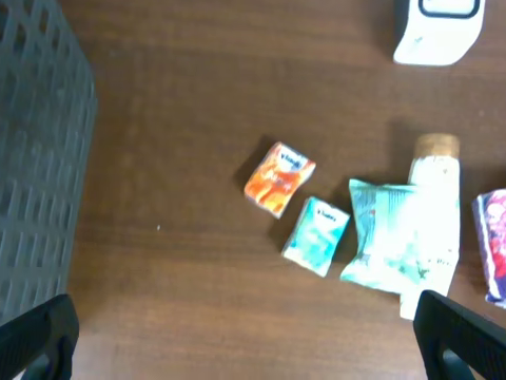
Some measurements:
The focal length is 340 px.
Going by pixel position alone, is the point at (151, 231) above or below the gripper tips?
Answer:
In the picture, the point at (151, 231) is above the gripper tips.
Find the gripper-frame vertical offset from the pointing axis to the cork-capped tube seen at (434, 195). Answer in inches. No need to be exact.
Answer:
It's 4 in down.
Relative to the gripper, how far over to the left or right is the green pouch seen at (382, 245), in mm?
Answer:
Roughly 142 mm right.
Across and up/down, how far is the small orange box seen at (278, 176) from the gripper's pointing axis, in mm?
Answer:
Shift 34 mm right and 88 mm down.
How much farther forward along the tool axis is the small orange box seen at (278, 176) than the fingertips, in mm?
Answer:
About 293 mm along the axis.
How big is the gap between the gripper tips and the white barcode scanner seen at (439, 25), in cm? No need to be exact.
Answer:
roughly 45 cm
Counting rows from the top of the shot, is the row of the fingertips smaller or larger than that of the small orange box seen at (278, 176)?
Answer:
The row number is larger for the fingertips.
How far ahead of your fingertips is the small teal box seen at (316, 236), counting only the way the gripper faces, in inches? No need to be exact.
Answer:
I'd say 10 in.
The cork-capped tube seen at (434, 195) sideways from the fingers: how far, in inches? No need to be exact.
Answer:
Maybe 8 in right.
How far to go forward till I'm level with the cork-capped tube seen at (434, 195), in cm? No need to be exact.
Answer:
Approx. 27 cm.
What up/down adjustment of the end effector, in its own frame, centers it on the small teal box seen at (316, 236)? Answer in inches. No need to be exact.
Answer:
You'd move 6 in down.
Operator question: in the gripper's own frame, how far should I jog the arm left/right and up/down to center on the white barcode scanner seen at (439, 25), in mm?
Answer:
It's 226 mm right and 71 mm up.
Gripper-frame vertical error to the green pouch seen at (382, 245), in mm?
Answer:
It's 141 mm down in the gripper's frame.
